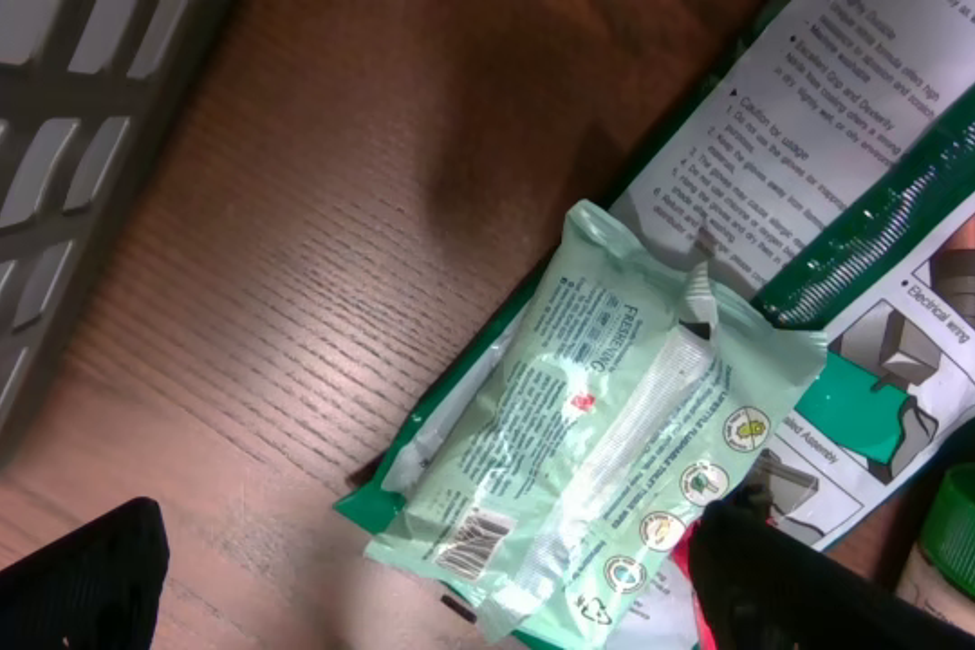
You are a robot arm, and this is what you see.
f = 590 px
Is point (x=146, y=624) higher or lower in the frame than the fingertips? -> lower
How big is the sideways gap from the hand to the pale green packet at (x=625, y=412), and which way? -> 57 millimeters right
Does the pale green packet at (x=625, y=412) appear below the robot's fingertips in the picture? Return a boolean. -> false
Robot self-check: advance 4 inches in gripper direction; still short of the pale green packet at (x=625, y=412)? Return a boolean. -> false
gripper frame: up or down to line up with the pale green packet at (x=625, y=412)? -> down
